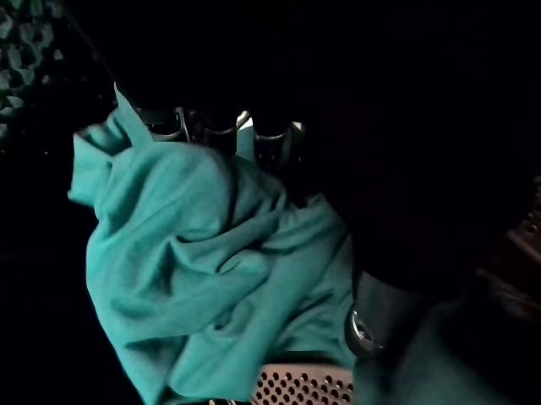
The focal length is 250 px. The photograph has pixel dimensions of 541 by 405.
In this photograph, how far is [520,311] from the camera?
0.195ft

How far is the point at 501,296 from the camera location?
0.193ft

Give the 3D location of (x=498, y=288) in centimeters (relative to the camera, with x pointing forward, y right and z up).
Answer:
(6.0, 5.2, -1.8)

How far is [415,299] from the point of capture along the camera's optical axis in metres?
0.055

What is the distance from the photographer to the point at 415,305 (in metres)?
0.055

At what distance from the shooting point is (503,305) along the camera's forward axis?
0.190 ft

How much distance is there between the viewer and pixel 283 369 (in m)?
0.076

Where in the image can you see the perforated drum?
(304, 391)

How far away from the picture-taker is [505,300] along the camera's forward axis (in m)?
0.058

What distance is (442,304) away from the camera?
0.183ft
